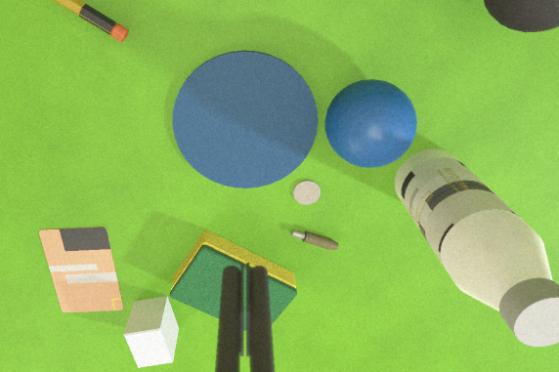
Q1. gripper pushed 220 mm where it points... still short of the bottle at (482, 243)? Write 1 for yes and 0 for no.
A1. 0

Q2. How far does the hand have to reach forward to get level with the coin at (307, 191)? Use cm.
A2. about 19.4 cm

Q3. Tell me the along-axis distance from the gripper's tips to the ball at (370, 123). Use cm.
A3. about 14.1 cm

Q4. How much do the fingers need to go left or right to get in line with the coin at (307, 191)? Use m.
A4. right by 0.047 m

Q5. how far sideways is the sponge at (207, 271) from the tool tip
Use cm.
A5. left by 2.9 cm

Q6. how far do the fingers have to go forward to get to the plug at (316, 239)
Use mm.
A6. about 189 mm

